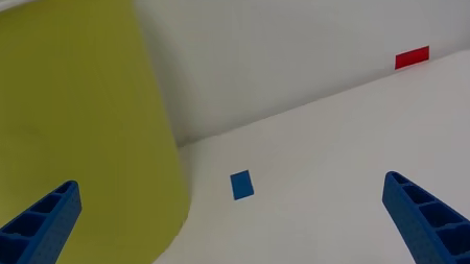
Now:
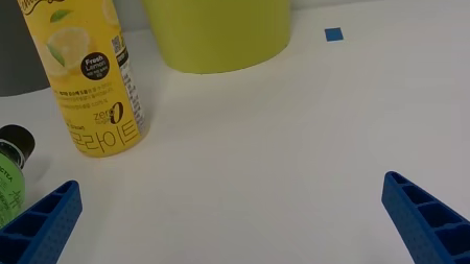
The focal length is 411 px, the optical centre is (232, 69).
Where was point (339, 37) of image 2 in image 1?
[248, 189]
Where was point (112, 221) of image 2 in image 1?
out of view
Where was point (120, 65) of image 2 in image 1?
out of view
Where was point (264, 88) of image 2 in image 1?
out of view
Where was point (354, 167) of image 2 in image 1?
out of view
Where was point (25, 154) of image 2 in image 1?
out of view
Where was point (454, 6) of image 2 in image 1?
[370, 112]
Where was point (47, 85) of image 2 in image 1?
out of view
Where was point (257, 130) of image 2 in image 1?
out of view
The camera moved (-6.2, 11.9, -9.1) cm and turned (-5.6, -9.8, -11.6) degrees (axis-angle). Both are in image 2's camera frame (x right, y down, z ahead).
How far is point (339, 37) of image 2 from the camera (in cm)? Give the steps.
Match in image 1: (248, 189)
Lens distortion: small
With the camera's turn undone = (248, 189) rotated by (5.6, 9.8, 11.6) degrees = (297, 156)
Parallax in y = 156 − 37 = 119 px
Pixels from centre = 156 − 69 = 87 px
Depth = (focal length × move down − pixels from centre × move ahead) ÷ parallax = (411 × 11.9 − 87 × (-9.1)) ÷ 119 = (4890.9 − (-791.7)) ÷ 119 = 5682.6 ÷ 119 = 47.8 cm
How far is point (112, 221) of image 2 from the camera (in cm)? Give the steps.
Match in image 1: out of view, so can't triangulate
Estimated depth ≈ 26.8 cm
